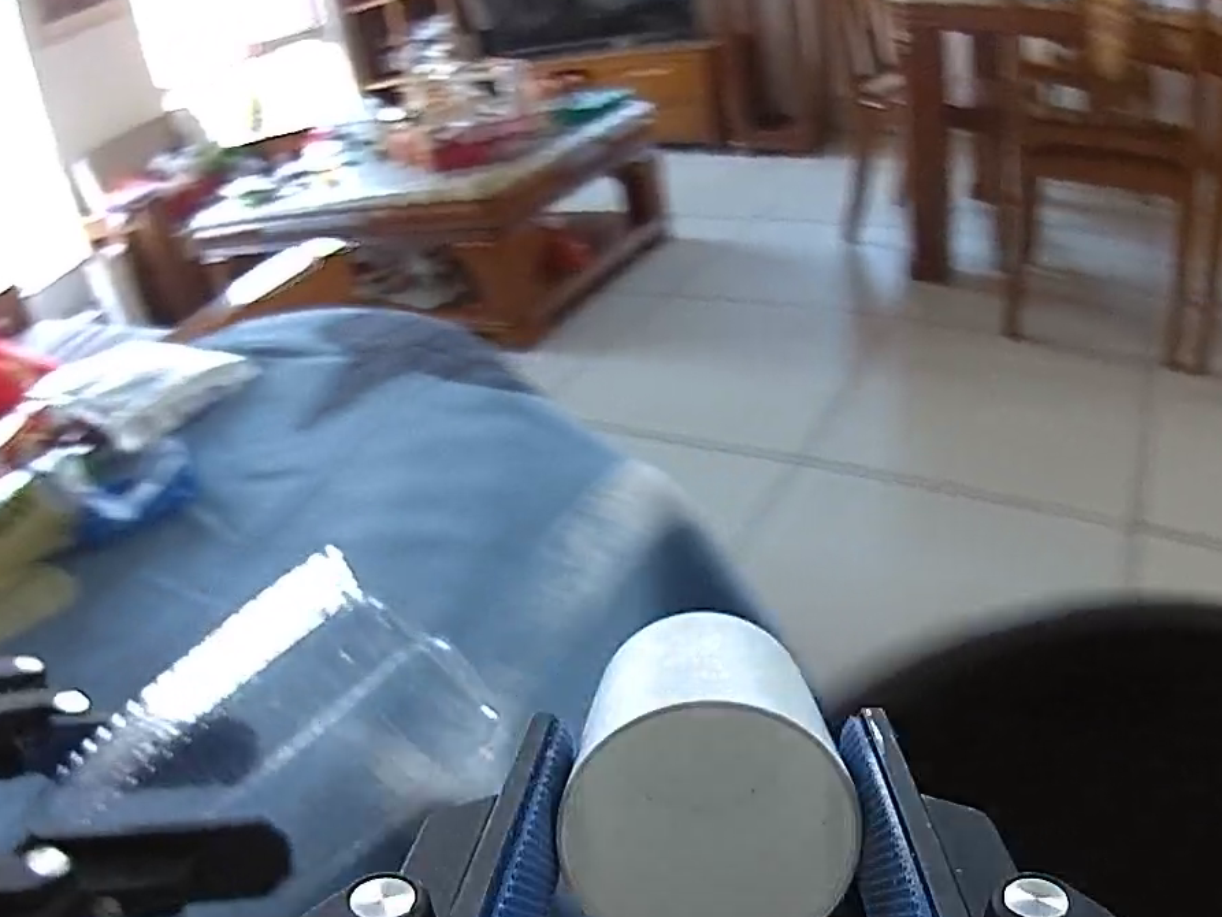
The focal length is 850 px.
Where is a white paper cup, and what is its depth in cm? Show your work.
Position in the image: (709, 830)
Endpoints: (578, 753), (862, 841)
Size in pixels = √((862 - 578)² + (841 - 753)²) = 297 px
Real size ≈ 4.1 cm
Depth = focal length · real size / size in pixels = 850 · 4.1 / 297 = 11.7 cm
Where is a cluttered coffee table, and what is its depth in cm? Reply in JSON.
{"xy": [433, 186], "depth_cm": 183.1}
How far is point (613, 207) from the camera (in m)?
2.47
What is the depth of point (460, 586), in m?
0.29
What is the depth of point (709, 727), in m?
0.11
